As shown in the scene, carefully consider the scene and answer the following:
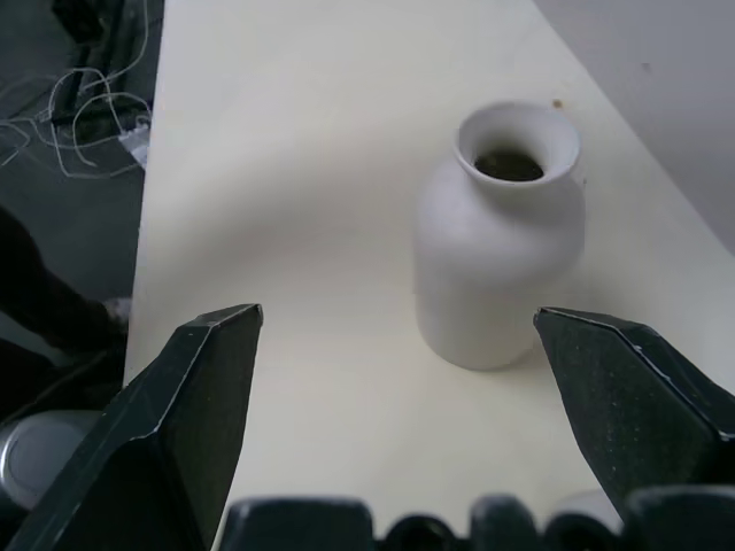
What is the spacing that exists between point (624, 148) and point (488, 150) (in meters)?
0.242

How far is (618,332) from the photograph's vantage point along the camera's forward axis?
7.6cm

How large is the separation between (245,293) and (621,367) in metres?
0.273

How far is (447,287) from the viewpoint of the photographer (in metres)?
0.225

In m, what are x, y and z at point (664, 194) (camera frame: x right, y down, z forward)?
(0.230, -0.061, 0.341)

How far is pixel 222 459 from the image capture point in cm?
7.5

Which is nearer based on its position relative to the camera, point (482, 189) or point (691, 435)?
point (691, 435)

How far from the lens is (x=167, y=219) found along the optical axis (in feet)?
1.174

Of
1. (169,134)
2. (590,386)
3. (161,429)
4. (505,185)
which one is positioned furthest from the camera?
(169,134)

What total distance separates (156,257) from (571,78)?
0.398 m

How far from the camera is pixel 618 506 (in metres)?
0.076

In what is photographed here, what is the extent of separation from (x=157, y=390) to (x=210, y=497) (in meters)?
0.020

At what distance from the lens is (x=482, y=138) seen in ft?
0.627

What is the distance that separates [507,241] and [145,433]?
161 millimetres

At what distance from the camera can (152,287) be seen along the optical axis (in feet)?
1.066

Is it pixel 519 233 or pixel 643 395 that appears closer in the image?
pixel 643 395

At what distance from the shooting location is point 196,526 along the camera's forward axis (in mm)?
65

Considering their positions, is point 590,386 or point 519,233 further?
point 519,233

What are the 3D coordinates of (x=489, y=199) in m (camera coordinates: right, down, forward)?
(0.052, -0.031, 0.186)

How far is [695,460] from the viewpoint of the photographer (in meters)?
0.060

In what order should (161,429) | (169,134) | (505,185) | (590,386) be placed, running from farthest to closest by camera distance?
1. (169,134)
2. (505,185)
3. (590,386)
4. (161,429)

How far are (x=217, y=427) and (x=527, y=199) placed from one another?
5.81 inches

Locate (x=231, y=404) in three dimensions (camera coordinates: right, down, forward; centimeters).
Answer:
(-2.3, 2.3, 8.1)
